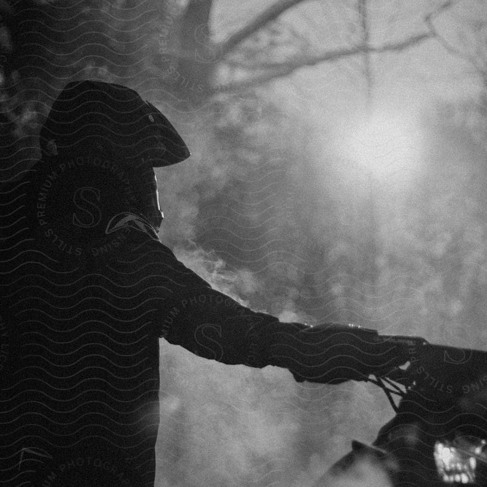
The distance between the lens and the silhouetted man is 2.5 m.
The distance from the camera to the spot at (x=171, y=345) is 2.5 m.
The z-distance from the camera to the motorcycle helmet seen at (x=112, y=124) is 2.6 m.
The range from the camera to the spot at (x=191, y=149) is 2.6 m.
